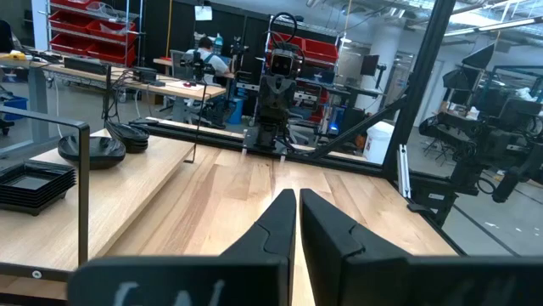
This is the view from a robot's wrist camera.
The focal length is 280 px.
1. I want to know how far the spot at 389,43 is from the camera. (in m) No need to be exact.
Around 3.7 m
2. I want to know how far the spot at 205,30 is from the camera. (in m) No need to be exact.
Around 3.7 m
3. I want to know how far the spot at 362,162 is from the camera. (in m) No need to be exact.
Around 0.8 m
4. I want to know how far the spot at 91,47 is from the camera. (in m) No need to be exact.
Around 3.9 m
5. I want to know how far the spot at 374,73 is from the camera. (in m) No need to be exact.
Around 3.4 m
6. I want to know how far the spot at 315,66 is from the camera. (in m) No need to be exact.
Around 3.6 m
